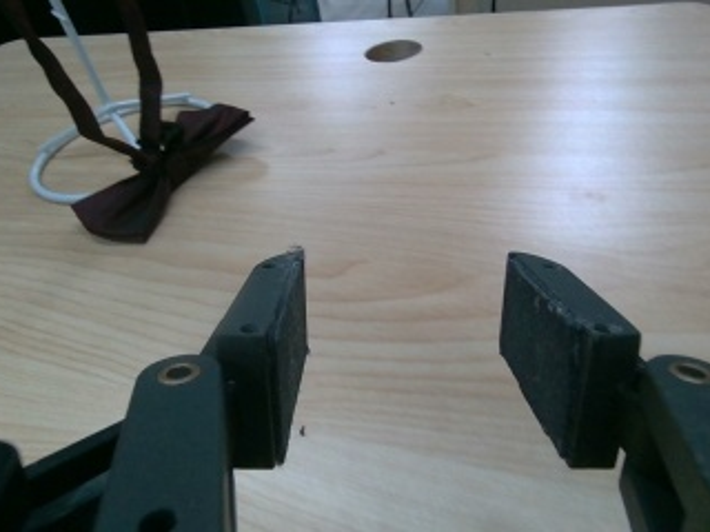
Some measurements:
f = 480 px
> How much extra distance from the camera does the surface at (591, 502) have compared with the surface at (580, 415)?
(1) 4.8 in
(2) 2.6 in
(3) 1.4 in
(2)
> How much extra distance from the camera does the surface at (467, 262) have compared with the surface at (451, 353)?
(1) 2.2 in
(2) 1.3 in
(2)
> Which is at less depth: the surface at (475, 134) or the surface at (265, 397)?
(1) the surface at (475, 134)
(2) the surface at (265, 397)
(2)
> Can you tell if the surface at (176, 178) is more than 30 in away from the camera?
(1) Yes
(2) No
(2)
